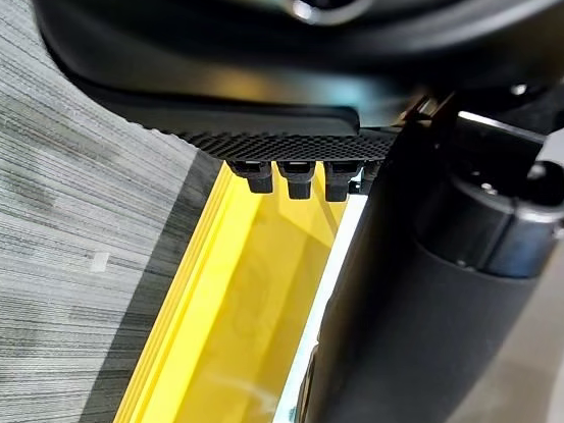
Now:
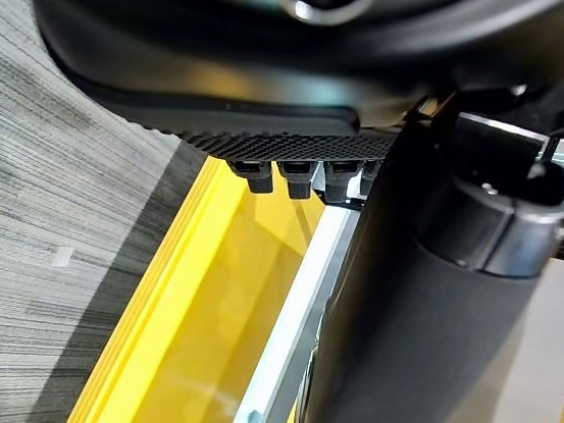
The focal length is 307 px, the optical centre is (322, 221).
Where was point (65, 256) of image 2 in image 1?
[102, 261]
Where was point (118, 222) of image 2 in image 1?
[149, 226]
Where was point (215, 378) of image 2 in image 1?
[252, 375]
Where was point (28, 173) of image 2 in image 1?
[60, 183]
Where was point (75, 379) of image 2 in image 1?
[121, 380]
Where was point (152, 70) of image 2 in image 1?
on the gripper
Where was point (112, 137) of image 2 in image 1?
[136, 142]
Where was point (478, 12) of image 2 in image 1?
on the gripper
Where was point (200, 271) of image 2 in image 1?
[229, 268]
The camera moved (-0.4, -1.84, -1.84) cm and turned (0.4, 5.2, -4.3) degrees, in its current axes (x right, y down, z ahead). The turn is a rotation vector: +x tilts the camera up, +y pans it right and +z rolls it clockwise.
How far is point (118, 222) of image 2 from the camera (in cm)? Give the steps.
Match in image 1: (149, 226)
Lens distortion: small
Corrected for the turn = (149, 226) rotated by (-0.4, -5.2, 4.3) degrees = (110, 214)
Parallax in x = 110 - 118 = -8 px, too small to triangulate
Estimated depth ≈ 64.8 cm
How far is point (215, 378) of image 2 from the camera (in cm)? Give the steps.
Match in image 1: (252, 375)
Lens distortion: small
Corrected for the turn = (252, 375) rotated by (-0.4, -5.2, 4.3) degrees = (210, 375)
Parallax in x = 210 - 215 = -5 px, too small to triangulate
Estimated depth ≈ 75.6 cm
